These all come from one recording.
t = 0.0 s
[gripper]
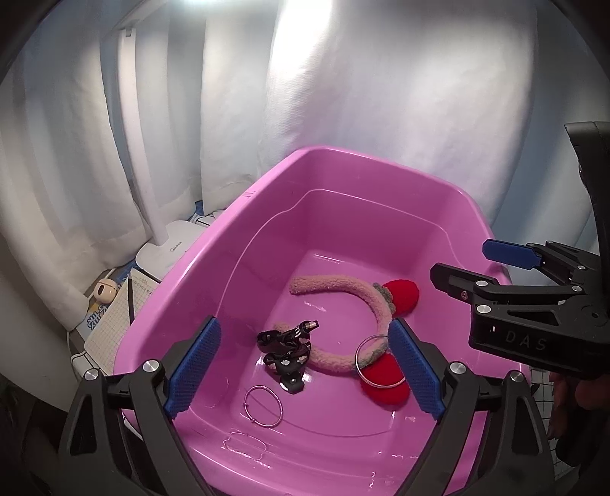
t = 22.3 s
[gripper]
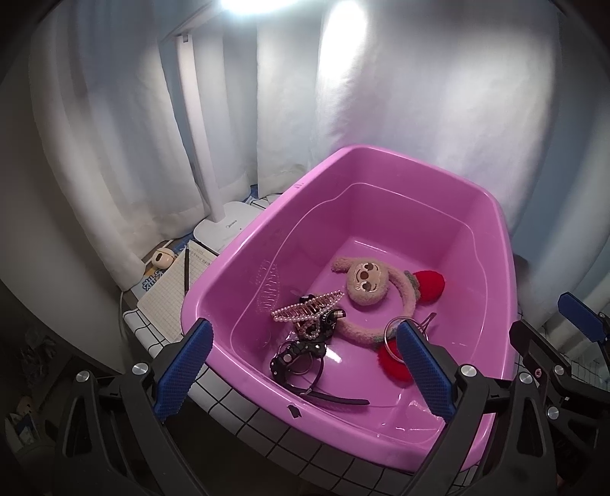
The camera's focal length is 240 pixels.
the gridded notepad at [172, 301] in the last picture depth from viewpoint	0.355 m
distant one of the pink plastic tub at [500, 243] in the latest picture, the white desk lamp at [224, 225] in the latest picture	the white desk lamp
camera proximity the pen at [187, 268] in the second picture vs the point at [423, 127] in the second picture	the point at [423, 127] in the second picture
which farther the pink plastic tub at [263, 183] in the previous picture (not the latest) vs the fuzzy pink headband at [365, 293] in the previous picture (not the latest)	the fuzzy pink headband
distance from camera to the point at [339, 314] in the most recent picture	0.292 m
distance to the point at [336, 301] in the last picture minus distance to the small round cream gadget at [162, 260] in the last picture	-0.084 m
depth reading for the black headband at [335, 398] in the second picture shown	0.246 m
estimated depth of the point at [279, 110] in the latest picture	0.378 m
